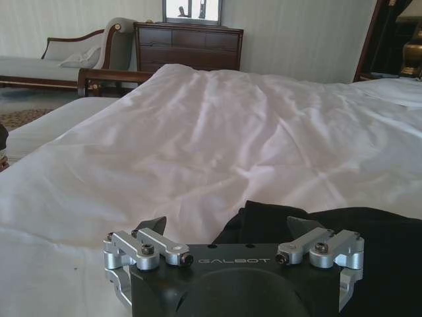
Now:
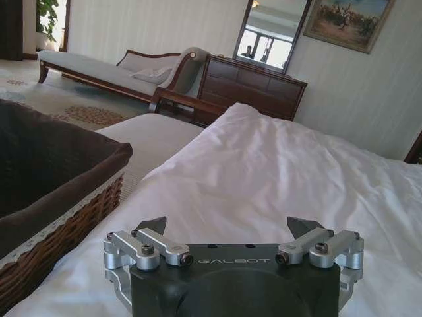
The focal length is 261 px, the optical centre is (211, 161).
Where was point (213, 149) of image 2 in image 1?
[119, 111]
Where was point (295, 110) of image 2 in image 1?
[238, 61]
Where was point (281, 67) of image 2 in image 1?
[217, 19]
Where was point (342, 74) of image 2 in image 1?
[276, 12]
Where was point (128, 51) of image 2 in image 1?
[49, 39]
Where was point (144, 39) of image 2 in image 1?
[63, 22]
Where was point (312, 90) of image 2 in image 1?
[252, 36]
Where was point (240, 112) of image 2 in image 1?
[167, 72]
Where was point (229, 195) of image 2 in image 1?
[127, 149]
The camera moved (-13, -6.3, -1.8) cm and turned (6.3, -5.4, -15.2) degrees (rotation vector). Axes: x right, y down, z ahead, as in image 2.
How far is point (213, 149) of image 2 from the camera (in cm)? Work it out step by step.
In image 1: (119, 111)
Lens distortion: small
Corrected for the turn = (119, 111) rotated by (-6.3, 5.4, 15.2) degrees = (159, 123)
Disparity in x = 159 - 213 = -54 px
Pixels from centre = 159 - 211 = -52 px
Depth = (focal length * move right - pixels from centre * move ahead) / disparity = (261 * (-13) - (-52) * (-1.8)) / (-54) = (-3393 - 93.6) / (-54) = -3486.6 / (-54) = 64.6 cm
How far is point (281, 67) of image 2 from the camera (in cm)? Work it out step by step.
In image 1: (217, 19)
Lens distortion: small
Corrected for the turn = (217, 19) rotated by (-6.3, 5.4, 15.2) degrees = (273, 62)
Disparity in x = 273 - 281 = -8 px, too small to triangulate
Depth by eye ~ 319.5 cm
